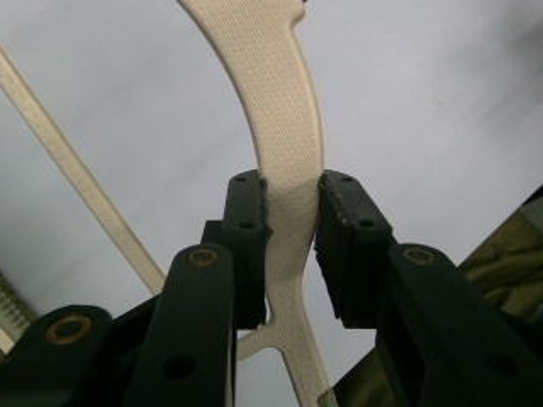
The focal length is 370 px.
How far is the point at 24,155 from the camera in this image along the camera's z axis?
25.5cm

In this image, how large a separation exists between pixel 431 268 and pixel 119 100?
0.259 m

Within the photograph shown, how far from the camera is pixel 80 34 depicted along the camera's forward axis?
0.262m

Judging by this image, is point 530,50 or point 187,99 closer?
point 187,99

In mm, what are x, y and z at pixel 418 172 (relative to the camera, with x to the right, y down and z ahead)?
(124, -27, 313)

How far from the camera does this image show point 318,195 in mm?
94

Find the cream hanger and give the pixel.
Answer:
(282, 102)

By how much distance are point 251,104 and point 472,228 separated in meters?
0.302

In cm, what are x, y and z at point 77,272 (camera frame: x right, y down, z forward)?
(-14.0, 5.0, 26.2)

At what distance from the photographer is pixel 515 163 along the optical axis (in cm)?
33.1

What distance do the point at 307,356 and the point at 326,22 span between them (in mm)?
274

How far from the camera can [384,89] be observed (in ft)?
1.008

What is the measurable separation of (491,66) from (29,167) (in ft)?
1.264

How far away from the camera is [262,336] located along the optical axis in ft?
0.333

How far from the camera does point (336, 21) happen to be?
300mm

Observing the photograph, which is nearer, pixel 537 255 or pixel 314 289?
pixel 314 289

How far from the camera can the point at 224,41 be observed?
80mm

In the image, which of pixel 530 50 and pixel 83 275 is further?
pixel 530 50
